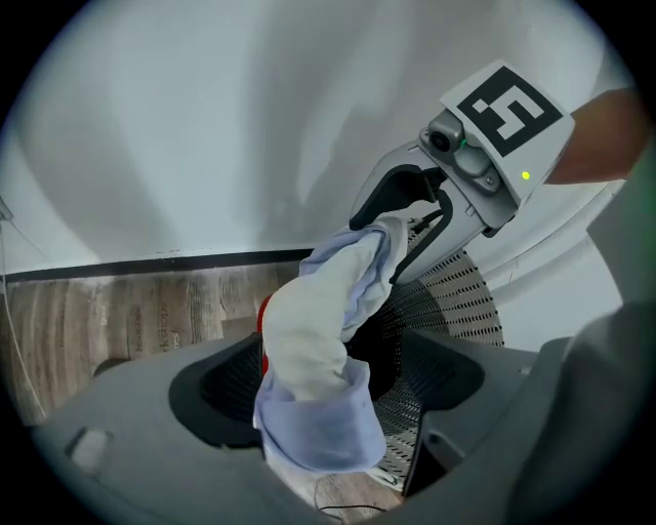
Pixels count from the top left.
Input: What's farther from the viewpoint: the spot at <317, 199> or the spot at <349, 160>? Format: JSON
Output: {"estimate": "spot at <317, 199>"}
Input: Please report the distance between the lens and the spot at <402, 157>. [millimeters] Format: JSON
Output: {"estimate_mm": 123}
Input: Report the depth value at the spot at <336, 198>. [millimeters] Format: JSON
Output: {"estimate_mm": 352}
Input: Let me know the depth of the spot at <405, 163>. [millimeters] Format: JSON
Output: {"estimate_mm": 122}
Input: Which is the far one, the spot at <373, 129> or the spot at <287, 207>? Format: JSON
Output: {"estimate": "spot at <287, 207>"}
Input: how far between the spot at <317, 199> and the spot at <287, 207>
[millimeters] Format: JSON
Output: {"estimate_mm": 69}
